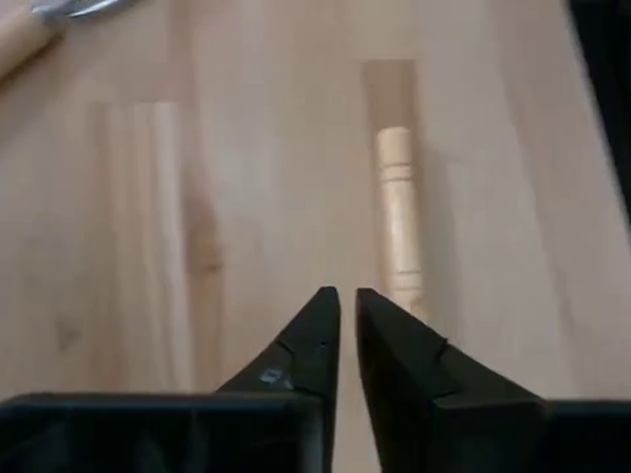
depth of pixel (32, 117) = 18.8 cm.
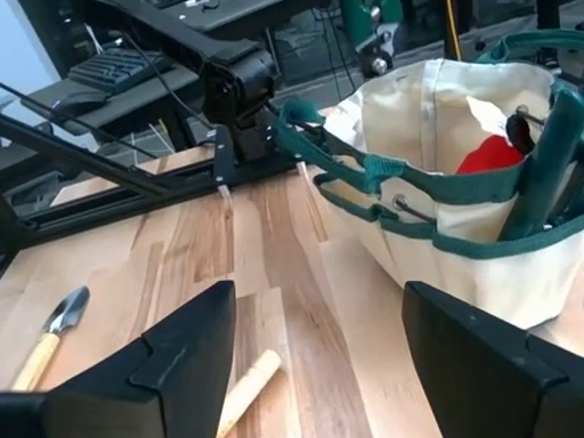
depth of pixel (374, 220) = 28.4 cm.
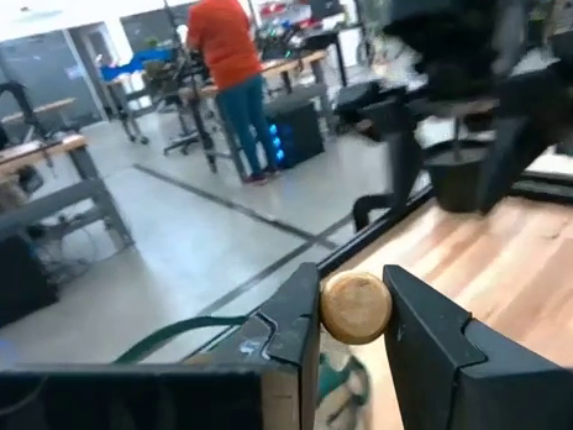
depth of pixel (279, 29) = 409.9 cm.
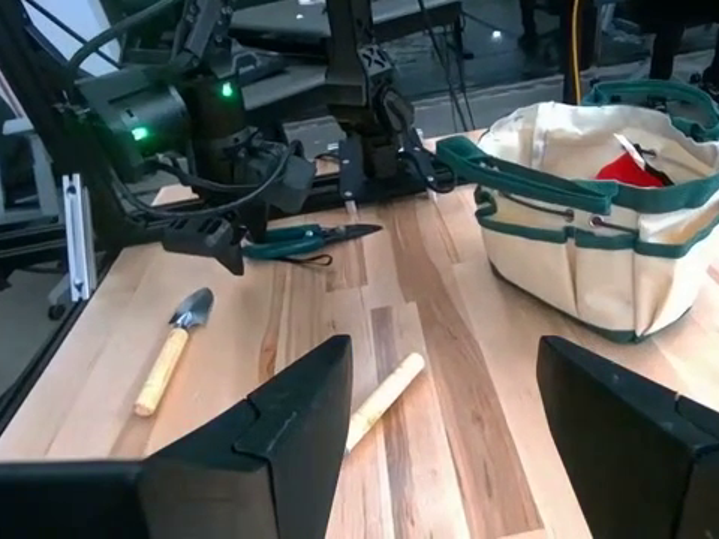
depth of pixel (575, 452) = 8.5 cm.
